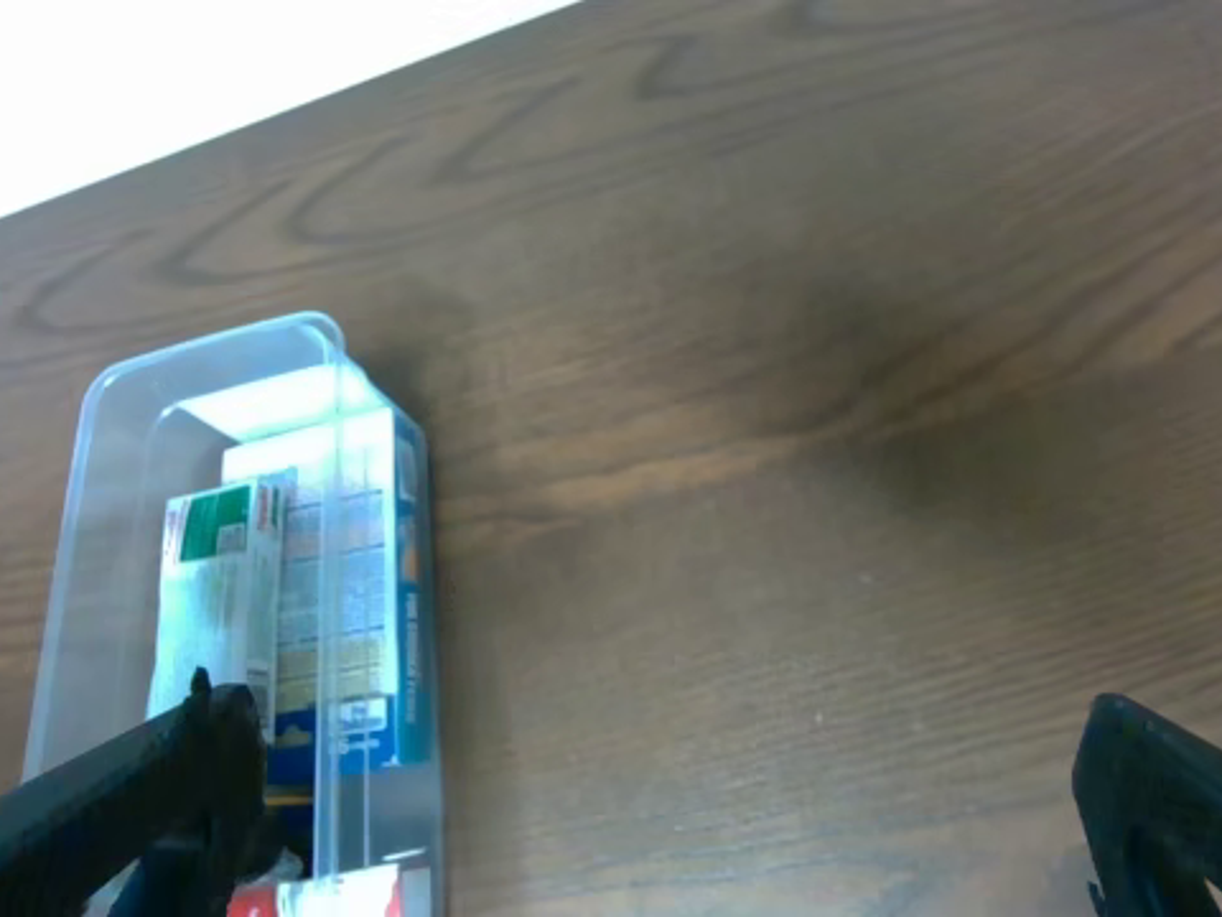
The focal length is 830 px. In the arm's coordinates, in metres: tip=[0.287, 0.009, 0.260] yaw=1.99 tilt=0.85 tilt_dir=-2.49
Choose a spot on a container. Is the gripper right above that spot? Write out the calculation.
Container: pixel (253, 383)
Spot straight below the gripper: (833, 788)
Offset right in the picture ≈ -0.255 m
Offset up in the picture ≈ 0.177 m
Picture right, in the arm's axes = (cos(yaw), sin(yaw)) = (cos(1.99), sin(1.99)) = (-0.407, 0.913)
Picture up, in the arm's axes = (-sin(yaw), cos(yaw)) = (-0.913, -0.407)
Move = offset right * picture right + offset up * picture up = -0.255 * (-0.407, 0.913) + 0.177 * (-0.913, -0.407) = (-0.058, -0.305) m
Goal = tip + move = (0.287, 0.009) + (-0.058, -0.305) = (0.229, -0.296) m
Length of the move = sqrt((-0.058)^2 + (-0.305)^2) = 0.310 m
Lined up (within 0.02 m)? 0.310 >= 0.02, so no
